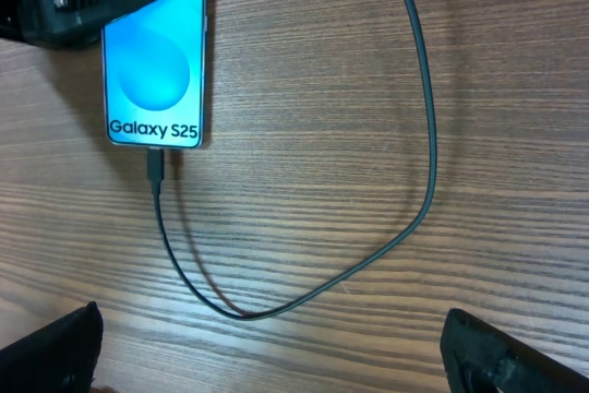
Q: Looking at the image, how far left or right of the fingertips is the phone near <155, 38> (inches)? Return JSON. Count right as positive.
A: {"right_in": -3.1}
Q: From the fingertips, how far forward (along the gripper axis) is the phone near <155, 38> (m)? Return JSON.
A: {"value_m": 0.188}
